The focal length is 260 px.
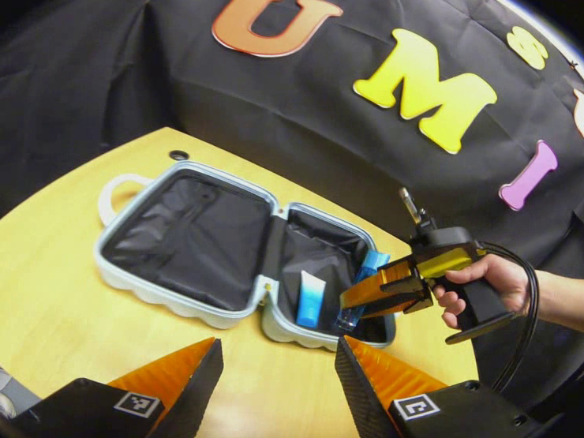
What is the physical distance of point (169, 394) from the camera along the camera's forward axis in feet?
0.22

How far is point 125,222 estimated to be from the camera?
271mm

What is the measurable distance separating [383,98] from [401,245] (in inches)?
19.92

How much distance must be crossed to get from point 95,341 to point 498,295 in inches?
18.45

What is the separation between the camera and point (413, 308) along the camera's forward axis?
0.29 metres

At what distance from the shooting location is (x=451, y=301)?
23.5 cm

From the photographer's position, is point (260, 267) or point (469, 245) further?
point (260, 267)

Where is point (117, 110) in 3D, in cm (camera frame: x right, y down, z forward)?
(-52.8, -39.3, 56.3)

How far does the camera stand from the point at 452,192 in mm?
620

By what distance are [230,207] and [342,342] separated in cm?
33.8

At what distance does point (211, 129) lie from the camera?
63.7cm

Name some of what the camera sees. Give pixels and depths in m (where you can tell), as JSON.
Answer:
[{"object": "tube", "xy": [310, 298], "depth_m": 0.372}, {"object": "wooden table", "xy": [44, 298]}, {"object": "open suitcase", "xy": [234, 256], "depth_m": 0.335}]

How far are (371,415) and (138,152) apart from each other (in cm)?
62.8

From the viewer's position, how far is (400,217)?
720mm

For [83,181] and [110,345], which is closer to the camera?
[110,345]

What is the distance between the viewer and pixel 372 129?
0.56 meters

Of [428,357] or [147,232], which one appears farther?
[428,357]

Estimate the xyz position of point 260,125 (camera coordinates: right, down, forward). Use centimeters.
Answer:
(-8.2, -28.1, 61.2)
